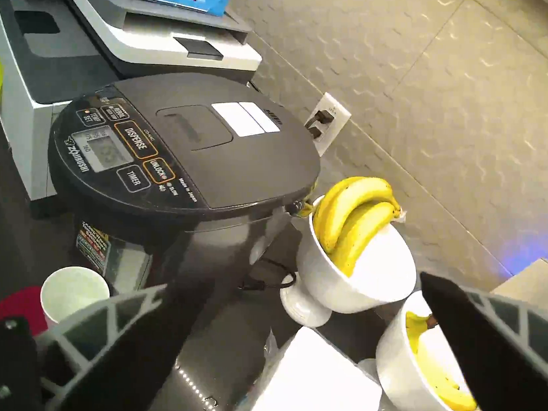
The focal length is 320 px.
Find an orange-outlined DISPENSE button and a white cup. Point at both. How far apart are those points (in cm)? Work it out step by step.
Orange-outlined DISPENSE button: pixel (139, 144), depth: about 25.0 cm
White cup: pixel (72, 288), depth: about 36.5 cm
Offset in the image plane: about 22.7 cm
Depth offset = 36.5 - 25.0 = 11.5 cm
Distance = sqrt(offset in the image plane^2 + depth offset^2) = sqrt(22.7^2 + 11.5^2) = 25.4 cm
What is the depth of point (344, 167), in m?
0.693
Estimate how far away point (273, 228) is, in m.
0.368
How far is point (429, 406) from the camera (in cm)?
43.6
